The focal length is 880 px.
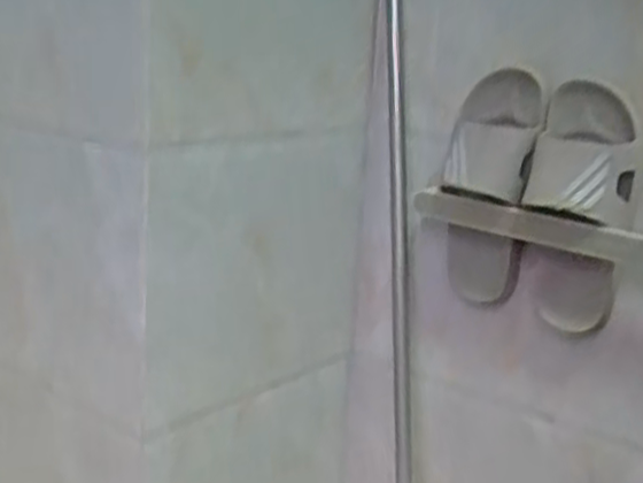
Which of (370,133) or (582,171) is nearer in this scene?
(582,171)

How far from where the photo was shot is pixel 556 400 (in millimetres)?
994

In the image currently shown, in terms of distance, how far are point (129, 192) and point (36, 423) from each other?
342 mm

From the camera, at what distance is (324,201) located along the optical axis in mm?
1044

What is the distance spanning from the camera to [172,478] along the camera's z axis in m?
0.96

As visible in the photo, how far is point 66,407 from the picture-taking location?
98.5 cm

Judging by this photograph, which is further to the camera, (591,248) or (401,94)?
(401,94)

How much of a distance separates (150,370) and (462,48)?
0.48 metres

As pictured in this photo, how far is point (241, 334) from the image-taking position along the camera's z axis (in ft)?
3.27

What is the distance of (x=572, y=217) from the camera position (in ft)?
2.91

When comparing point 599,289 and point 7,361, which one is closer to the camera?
point 599,289

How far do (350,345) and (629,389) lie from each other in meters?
0.35

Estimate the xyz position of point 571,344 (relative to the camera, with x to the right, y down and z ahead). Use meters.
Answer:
(0.271, 0.111, 0.965)

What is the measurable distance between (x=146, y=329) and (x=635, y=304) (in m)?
0.50

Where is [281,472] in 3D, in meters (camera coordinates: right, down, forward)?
(-0.050, 0.291, 1.114)

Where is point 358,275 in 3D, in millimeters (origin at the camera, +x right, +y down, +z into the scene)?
(48, 43, 1134)

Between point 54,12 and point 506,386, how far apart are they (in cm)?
63.0

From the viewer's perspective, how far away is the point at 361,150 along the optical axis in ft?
3.52

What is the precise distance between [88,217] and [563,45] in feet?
1.70

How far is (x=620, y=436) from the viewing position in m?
0.97

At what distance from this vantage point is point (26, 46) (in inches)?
33.35
